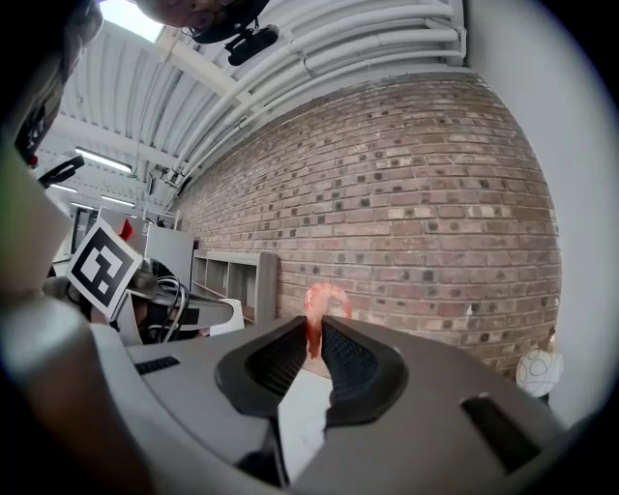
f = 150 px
How far is the shrimp at pixel column 319, row 307 from where the picture was taken, in cm? Answer in JSON.

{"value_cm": 11.7}

distance from camera to the spot at column 255, row 164, in cm? Answer in JSON.

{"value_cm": 105.8}

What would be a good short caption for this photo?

Gripper holding a pink, shrimp-like object

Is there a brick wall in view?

Yes, a brick wall fills much of the background.

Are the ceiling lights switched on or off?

The ceiling lights are switched on.

